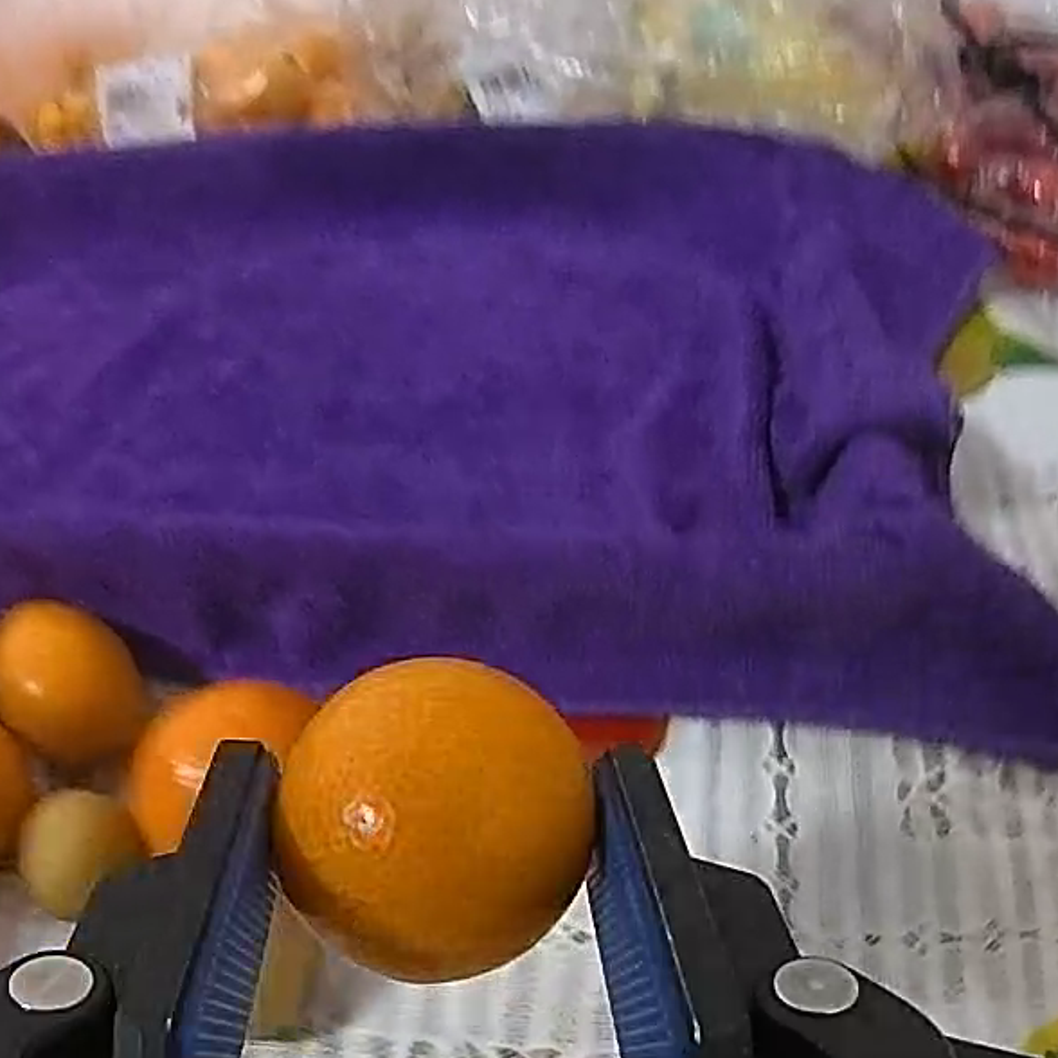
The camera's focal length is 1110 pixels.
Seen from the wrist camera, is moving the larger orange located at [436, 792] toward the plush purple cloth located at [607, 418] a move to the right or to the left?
right
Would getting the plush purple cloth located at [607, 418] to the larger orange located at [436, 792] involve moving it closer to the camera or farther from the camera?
closer
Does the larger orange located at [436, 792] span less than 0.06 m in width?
yes
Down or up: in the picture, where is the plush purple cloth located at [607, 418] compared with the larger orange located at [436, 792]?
up
